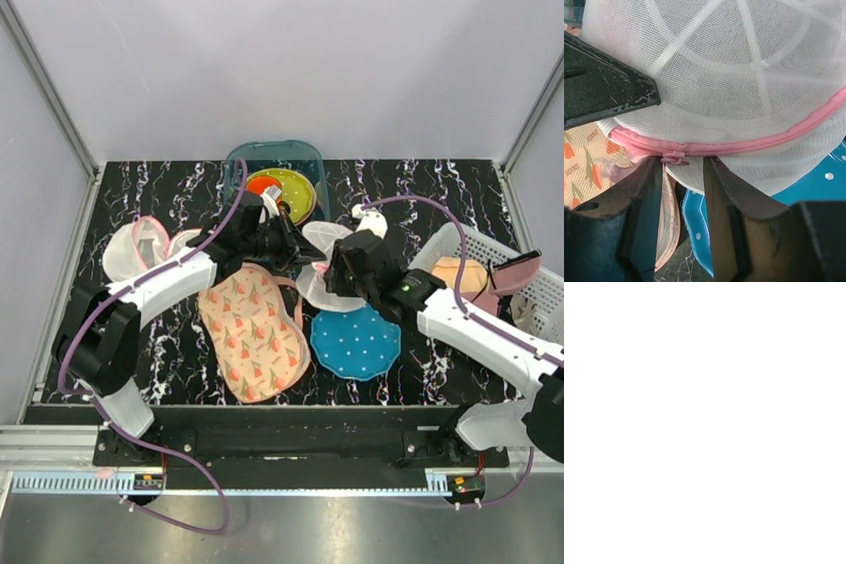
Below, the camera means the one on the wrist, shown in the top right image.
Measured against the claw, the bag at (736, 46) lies right.
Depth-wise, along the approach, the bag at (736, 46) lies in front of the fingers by 0.036 m.
